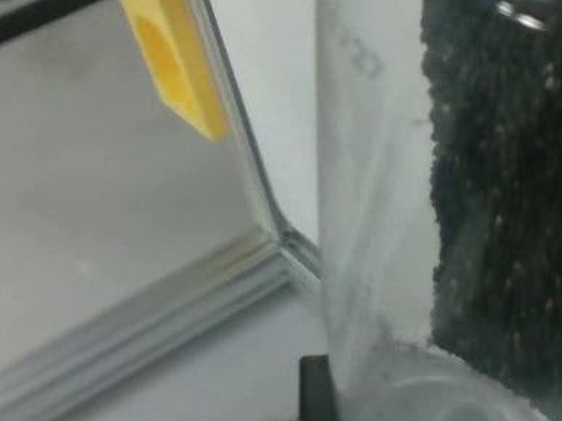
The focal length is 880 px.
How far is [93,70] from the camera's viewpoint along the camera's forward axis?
1.53 meters

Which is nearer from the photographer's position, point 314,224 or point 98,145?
point 314,224

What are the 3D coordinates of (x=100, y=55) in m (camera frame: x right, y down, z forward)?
(-0.314, -0.270, 1.563)

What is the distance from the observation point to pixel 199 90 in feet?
3.08

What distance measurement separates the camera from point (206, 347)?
97.7 centimetres

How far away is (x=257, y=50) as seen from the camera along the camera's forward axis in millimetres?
680

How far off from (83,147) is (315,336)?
1.863 feet

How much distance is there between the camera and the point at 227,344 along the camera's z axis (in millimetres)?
976

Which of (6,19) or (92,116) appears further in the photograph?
(92,116)

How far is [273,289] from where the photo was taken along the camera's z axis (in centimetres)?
102.8

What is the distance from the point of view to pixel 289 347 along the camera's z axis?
3.135 ft

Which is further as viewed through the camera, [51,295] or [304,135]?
[51,295]

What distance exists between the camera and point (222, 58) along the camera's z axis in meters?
0.89

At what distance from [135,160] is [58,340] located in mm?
419

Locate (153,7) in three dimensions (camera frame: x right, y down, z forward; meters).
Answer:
(-0.130, -0.207, 0.912)

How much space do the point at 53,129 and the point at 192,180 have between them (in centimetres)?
29.6

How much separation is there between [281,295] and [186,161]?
335 mm

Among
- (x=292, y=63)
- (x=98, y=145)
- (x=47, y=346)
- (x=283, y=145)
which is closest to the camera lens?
(x=292, y=63)

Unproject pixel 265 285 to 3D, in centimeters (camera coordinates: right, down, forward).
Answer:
(-1.9, 8.7, 101.8)

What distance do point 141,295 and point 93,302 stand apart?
0.13 m

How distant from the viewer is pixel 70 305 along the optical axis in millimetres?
1090

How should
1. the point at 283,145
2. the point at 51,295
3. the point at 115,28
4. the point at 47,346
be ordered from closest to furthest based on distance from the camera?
the point at 283,145, the point at 47,346, the point at 51,295, the point at 115,28

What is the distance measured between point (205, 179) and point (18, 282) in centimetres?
28.5
